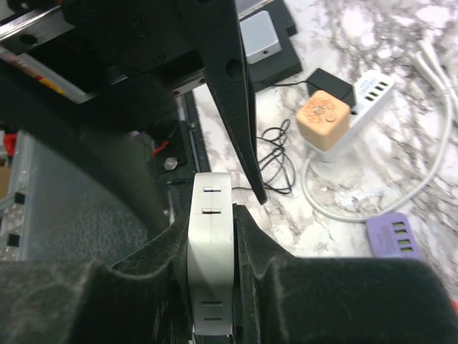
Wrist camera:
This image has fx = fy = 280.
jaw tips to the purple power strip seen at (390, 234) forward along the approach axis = 8.4 centimeters
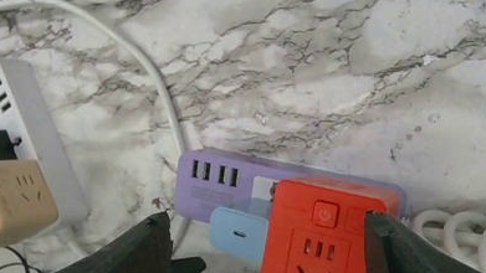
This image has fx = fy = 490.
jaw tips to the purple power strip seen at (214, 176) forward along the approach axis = 13.1 centimeters
